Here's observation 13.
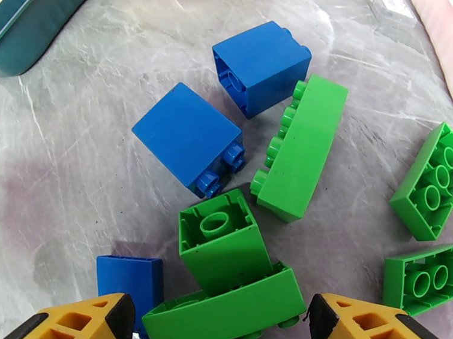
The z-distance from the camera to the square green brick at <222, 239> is 9.1 cm.
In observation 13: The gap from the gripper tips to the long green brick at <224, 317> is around 0.6 cm.
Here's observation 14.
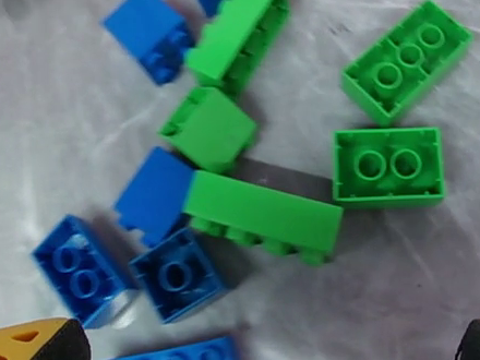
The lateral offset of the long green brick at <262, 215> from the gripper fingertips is 0.5 cm to the left.
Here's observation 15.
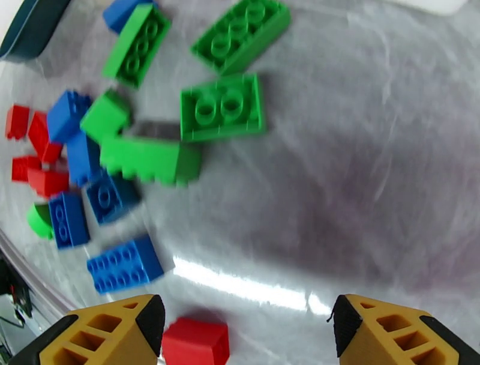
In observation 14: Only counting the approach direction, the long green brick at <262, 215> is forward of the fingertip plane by 8.8 cm.
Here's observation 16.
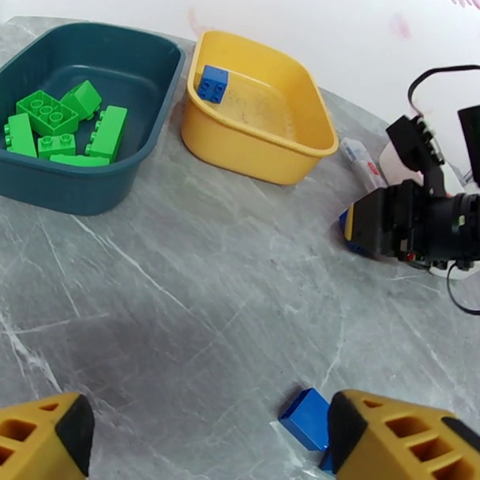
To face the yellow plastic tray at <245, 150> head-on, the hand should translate 2.8 cm to the right and 2.8 cm up.
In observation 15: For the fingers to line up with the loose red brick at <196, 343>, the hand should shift 3.3 cm to the left.
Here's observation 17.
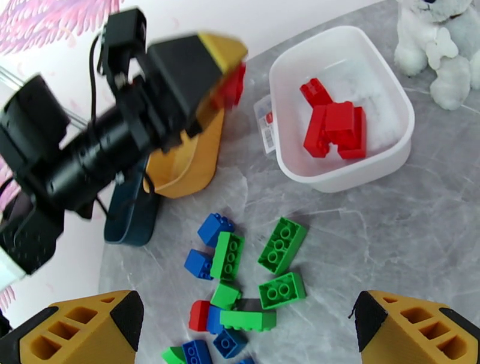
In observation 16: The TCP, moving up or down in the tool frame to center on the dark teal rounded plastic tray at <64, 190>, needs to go 2.5 cm up.
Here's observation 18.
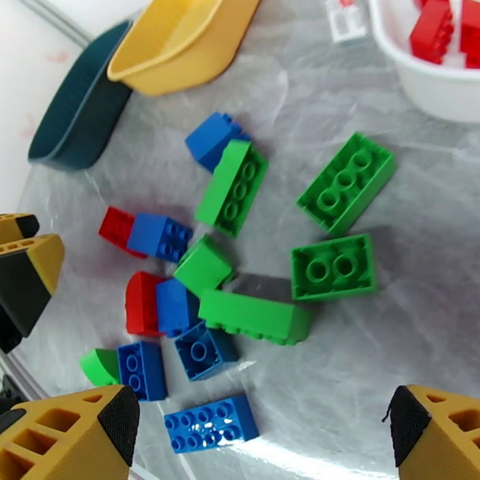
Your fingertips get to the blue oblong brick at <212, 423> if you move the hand 3.4 cm to the left, 11.0 cm down and 6.0 cm forward.
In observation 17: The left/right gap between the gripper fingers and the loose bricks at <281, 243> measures 4.1 cm to the right.
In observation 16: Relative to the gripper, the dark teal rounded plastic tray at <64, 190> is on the left.
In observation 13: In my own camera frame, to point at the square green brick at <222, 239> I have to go up.
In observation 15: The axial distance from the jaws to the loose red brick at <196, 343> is 1.5 cm.
